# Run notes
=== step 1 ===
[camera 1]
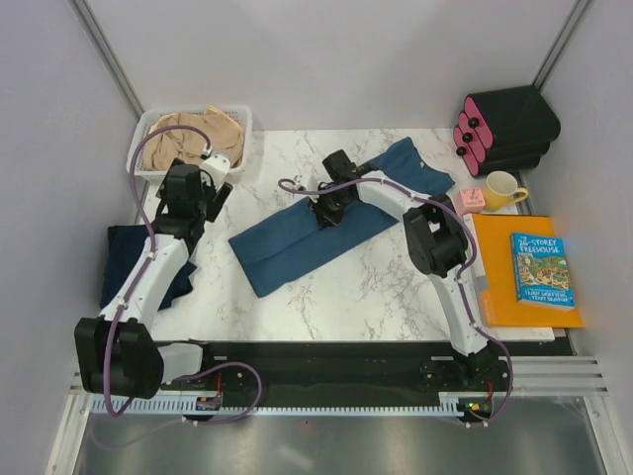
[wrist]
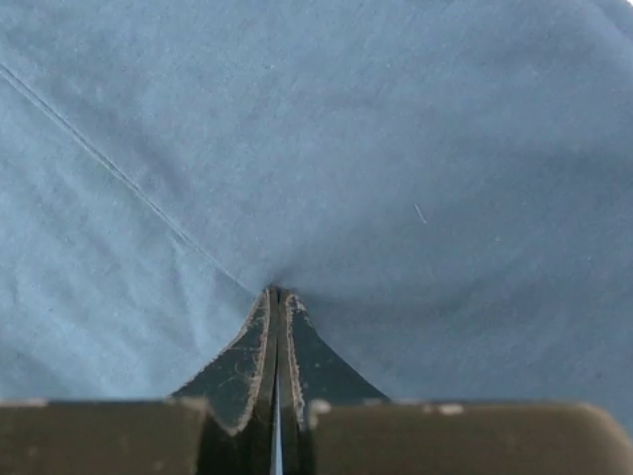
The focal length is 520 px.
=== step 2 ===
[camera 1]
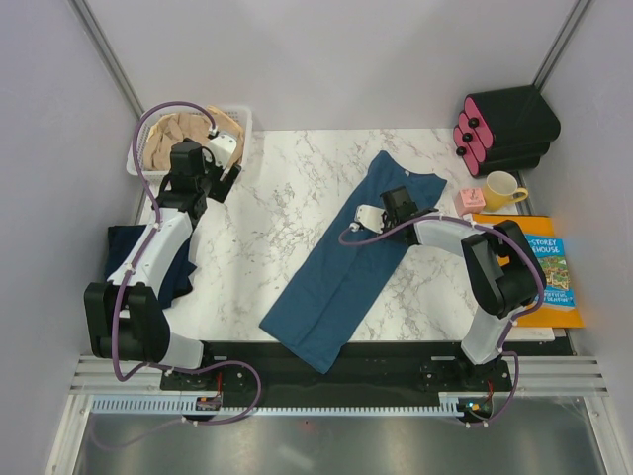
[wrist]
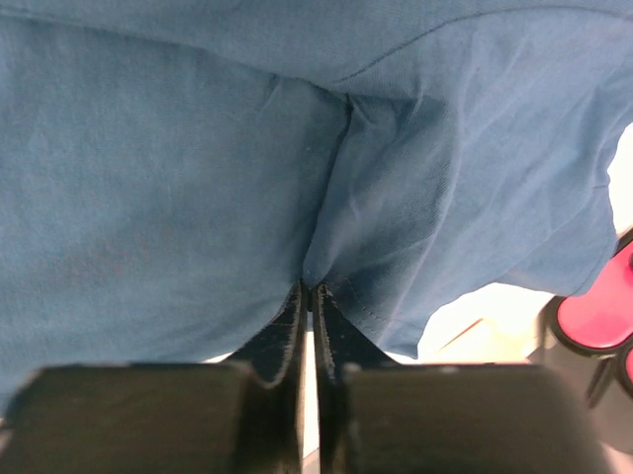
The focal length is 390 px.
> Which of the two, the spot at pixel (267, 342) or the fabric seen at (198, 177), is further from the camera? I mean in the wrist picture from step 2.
The fabric seen at (198, 177) is farther.
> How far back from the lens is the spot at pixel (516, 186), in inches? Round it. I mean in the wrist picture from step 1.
The spot at pixel (516, 186) sits about 6 in away.
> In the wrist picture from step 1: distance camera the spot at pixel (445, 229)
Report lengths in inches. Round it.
6 in from the camera.
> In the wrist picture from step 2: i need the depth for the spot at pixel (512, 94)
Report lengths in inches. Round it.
6 in, roughly.
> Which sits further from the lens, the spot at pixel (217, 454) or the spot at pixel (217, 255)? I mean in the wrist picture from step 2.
The spot at pixel (217, 255) is the farther one.
